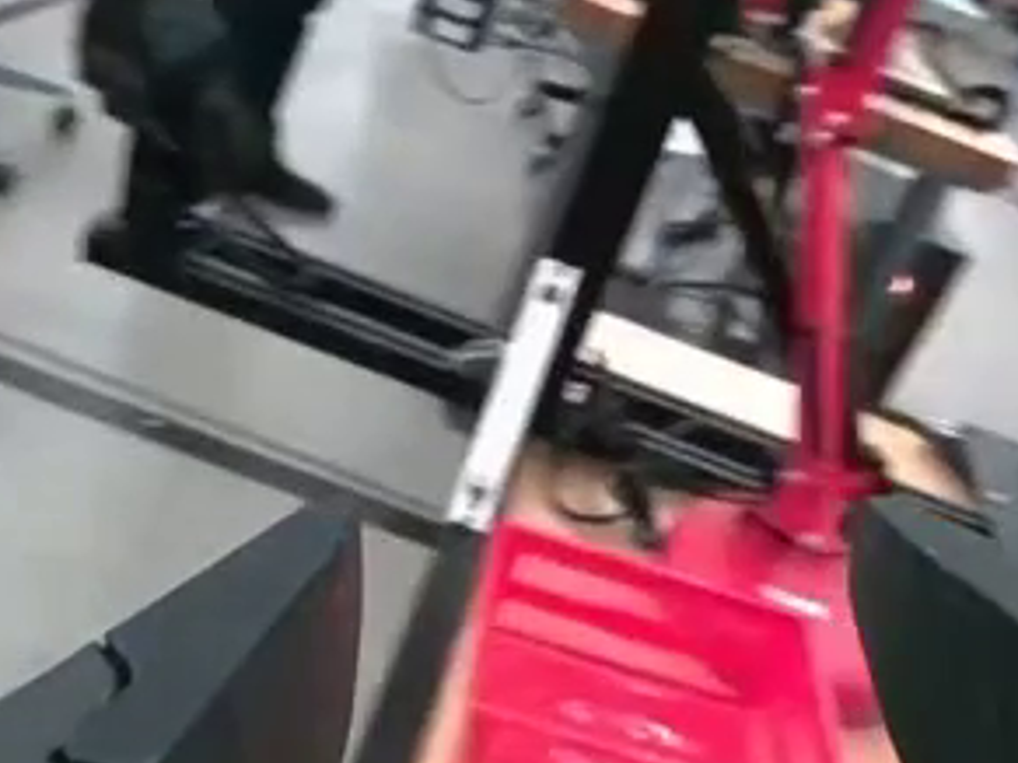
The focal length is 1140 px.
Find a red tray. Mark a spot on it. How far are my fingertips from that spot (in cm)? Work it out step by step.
Where the fingertips would meet: pixel (625, 547), depth ≈ 10.9 cm
Red tray: pixel (648, 712), depth ≈ 50.3 cm
Ahead = object depth − fingertip depth = 50.3 − 10.9 = 39.4 cm
Right of the fingertips ≈ 4.9 cm
Down from the fingertips ≈ 14.1 cm
Distance = √(ahead² + right² + down²) = √(39.4² + 4.9² + 14.1²) = 42.1 cm
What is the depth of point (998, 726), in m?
0.080
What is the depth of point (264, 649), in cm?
7.6
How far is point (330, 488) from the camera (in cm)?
189.5
